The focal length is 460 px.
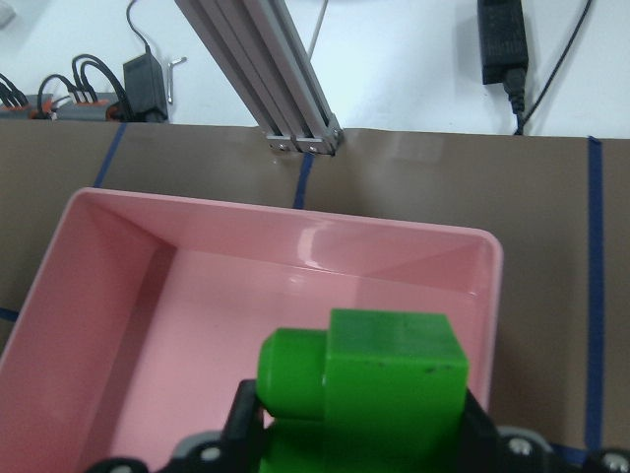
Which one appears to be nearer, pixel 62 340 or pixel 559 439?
pixel 559 439

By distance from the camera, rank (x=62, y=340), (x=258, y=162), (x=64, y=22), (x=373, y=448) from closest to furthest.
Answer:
(x=373, y=448) → (x=62, y=340) → (x=258, y=162) → (x=64, y=22)

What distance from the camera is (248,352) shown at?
1.247ft

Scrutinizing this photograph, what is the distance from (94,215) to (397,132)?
0.27 metres

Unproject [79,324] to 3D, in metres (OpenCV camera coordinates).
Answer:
(-0.198, 0.073, 0.380)

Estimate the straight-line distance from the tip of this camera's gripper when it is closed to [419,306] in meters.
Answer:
0.20

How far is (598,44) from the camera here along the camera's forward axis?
0.48m

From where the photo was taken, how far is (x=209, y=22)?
0.30 m

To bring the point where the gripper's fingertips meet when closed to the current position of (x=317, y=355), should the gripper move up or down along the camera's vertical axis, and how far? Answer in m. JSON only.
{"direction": "up", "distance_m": 0.021}

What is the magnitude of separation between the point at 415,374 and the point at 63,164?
54.4 cm

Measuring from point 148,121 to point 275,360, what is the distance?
1.780 ft

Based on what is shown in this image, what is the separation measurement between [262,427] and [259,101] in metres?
0.31

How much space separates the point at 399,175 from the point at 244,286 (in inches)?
6.58

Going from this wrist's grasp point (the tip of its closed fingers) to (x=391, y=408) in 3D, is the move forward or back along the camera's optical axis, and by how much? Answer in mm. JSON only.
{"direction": "back", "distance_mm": 29}

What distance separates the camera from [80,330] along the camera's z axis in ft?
1.25

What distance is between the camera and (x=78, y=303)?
0.38 meters

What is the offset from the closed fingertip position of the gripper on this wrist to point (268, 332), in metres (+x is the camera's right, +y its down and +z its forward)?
(-0.052, 0.022, 0.221)

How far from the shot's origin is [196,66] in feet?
2.13

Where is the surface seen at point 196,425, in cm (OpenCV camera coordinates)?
(-9.8, 15.3, 37.1)

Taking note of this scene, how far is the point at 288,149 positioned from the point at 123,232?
0.553ft

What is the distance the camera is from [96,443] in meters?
0.39

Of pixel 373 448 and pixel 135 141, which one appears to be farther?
pixel 135 141

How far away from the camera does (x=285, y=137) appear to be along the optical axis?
1.377 feet

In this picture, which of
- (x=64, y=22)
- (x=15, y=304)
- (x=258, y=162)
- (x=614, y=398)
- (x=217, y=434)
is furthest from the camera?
(x=64, y=22)

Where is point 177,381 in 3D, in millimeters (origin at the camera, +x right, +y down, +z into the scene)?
(-119, 124, 390)

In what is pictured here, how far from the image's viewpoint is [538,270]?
0.34 metres
